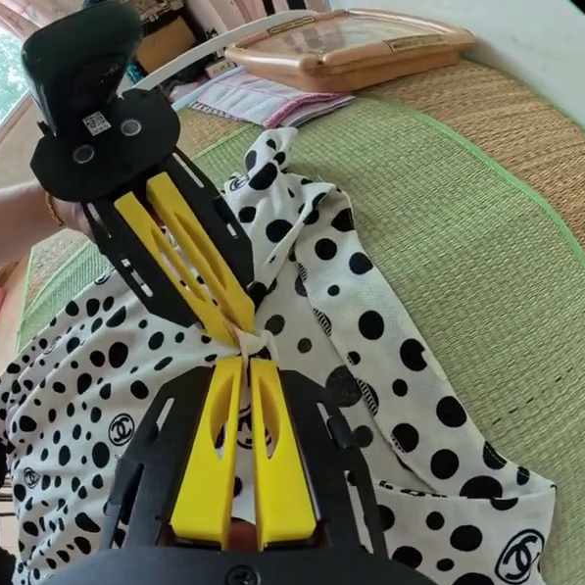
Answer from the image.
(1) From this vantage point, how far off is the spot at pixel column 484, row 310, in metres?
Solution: From where the picture was taken, the spot at pixel column 484, row 310 is about 0.164 m away.
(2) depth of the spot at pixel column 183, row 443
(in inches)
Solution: In camera coordinates, the spot at pixel column 183, row 443 has a depth of 2.6 in.
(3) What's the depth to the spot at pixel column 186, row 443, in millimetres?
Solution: In camera coordinates, the spot at pixel column 186, row 443 has a depth of 65 mm.
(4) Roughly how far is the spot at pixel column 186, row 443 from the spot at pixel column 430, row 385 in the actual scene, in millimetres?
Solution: The real-world distance between the spot at pixel column 186, row 443 and the spot at pixel column 430, row 385 is approximately 138 mm.
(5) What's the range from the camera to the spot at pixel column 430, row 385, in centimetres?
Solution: From where the picture was taken, the spot at pixel column 430, row 385 is about 14.5 cm away.
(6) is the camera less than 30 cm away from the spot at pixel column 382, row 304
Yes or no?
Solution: Yes
